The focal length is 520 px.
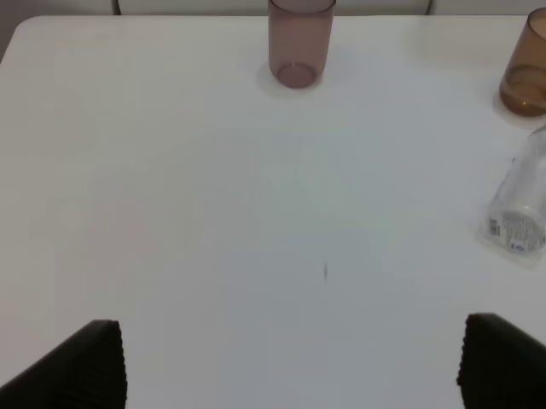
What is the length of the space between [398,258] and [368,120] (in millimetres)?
162

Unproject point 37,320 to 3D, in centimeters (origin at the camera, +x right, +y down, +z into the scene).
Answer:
(-16.3, 7.7, 35.4)

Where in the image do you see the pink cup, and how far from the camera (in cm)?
(300,38), 49.0 cm

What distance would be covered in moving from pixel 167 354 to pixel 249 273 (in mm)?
83

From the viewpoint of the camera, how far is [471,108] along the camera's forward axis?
0.527 m

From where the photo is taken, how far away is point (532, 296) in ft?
1.278

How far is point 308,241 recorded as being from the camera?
41.0 centimetres

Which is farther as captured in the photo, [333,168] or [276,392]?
[333,168]

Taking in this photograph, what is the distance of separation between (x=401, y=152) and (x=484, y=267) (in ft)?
0.434

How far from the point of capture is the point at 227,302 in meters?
0.371

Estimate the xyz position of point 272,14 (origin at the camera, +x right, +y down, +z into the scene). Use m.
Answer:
(-0.005, -0.181, 0.487)

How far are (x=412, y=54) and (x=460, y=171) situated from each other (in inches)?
7.16

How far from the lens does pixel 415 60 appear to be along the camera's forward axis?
577mm

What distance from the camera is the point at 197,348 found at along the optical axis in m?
0.347

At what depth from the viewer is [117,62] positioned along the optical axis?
0.543 meters

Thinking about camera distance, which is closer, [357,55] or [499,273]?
[499,273]

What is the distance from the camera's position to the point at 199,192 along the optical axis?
43.5 cm

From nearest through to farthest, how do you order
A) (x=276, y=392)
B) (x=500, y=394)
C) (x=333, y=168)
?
(x=500, y=394) < (x=276, y=392) < (x=333, y=168)
